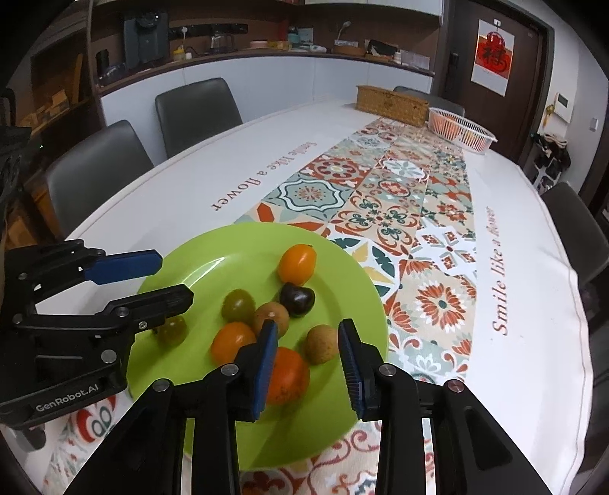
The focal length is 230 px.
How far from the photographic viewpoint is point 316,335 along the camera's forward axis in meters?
0.158

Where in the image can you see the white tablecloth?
[533, 305]

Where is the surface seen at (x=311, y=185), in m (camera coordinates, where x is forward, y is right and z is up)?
(0.332, 0.005, 0.112)

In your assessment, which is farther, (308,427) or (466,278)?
(466,278)

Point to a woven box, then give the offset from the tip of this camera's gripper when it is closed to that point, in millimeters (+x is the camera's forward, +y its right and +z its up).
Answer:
(392, 104), offset (506, 289, 579)

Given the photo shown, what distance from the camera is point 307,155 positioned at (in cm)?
40.4

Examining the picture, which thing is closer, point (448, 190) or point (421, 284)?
point (421, 284)

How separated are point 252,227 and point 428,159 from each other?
43.5 cm

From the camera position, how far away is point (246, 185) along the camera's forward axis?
0.331 meters

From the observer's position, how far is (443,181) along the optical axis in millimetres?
377

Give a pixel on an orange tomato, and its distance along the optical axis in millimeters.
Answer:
(297,264), 189 millimeters

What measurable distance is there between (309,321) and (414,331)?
0.094 metres

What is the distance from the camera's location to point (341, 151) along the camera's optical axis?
42.7 centimetres

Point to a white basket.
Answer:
(463, 130)

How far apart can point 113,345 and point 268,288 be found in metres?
0.145

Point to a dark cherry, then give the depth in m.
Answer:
[297,299], 0.177 m

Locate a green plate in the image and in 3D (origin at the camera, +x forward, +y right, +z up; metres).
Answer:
(198,267), at (0.210, -0.106, -0.005)

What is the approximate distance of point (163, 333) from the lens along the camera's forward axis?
0.151 m

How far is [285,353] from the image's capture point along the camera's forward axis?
0.459 ft

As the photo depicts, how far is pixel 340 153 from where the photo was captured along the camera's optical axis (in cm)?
41.9

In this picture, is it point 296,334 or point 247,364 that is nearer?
point 247,364

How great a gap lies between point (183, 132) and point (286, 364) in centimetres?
97.0

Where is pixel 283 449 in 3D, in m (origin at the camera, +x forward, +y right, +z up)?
(0.111, -0.015, -0.116)
